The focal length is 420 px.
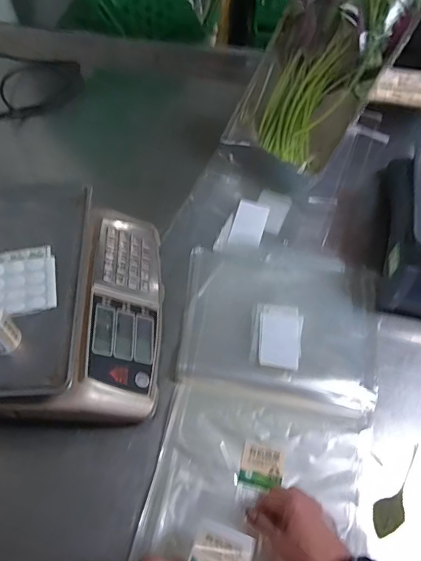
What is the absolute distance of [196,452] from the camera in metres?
0.537

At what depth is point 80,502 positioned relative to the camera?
51.7 cm

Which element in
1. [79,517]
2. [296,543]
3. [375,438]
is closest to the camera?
[296,543]

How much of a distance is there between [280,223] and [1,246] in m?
0.462

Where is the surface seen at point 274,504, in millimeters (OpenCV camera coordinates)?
(71, 250, 453)

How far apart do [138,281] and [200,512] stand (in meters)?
0.333

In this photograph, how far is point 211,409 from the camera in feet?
1.869

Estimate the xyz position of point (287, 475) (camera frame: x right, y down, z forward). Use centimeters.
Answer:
(9.9, 25.4, 53.4)

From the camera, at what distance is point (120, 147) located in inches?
44.70

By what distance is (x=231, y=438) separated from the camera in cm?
55.2

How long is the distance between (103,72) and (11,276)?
0.664 m

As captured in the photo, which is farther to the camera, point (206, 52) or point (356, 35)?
point (206, 52)

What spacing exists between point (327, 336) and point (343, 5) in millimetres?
470

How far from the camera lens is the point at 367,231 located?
2.575 ft

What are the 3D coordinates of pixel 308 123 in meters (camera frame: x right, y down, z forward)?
(0.165, -0.264, 0.758)

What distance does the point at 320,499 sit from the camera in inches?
20.42

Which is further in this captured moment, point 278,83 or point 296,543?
point 278,83

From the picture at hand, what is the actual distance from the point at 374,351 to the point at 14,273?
1.743 feet

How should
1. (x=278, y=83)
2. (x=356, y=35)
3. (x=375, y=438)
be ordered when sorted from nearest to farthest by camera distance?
(x=375, y=438)
(x=356, y=35)
(x=278, y=83)

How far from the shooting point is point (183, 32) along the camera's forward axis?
1088 mm

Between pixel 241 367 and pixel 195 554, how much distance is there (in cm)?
26.2

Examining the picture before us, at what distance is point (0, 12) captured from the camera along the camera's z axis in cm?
108.5

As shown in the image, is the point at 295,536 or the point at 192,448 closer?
the point at 295,536
